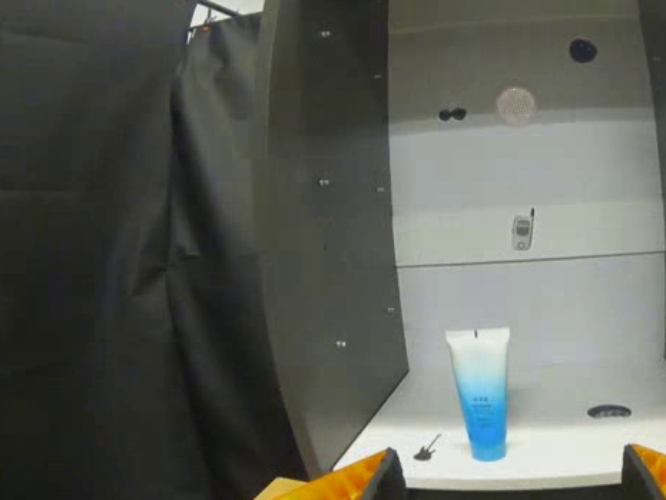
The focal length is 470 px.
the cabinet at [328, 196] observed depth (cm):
42.9
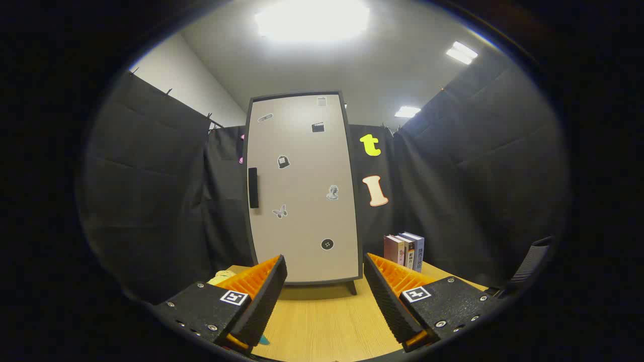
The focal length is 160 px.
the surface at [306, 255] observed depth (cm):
47.9
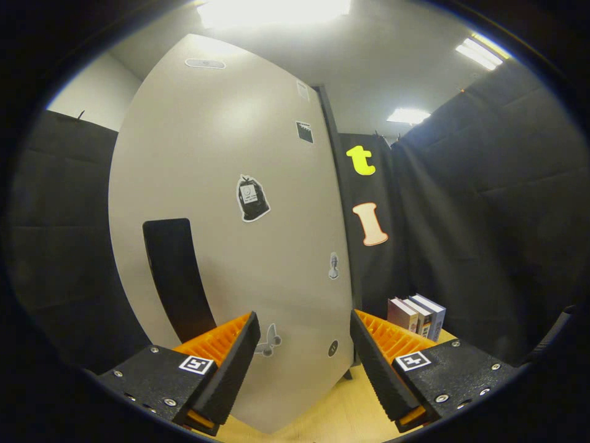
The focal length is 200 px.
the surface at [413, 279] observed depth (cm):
111.6
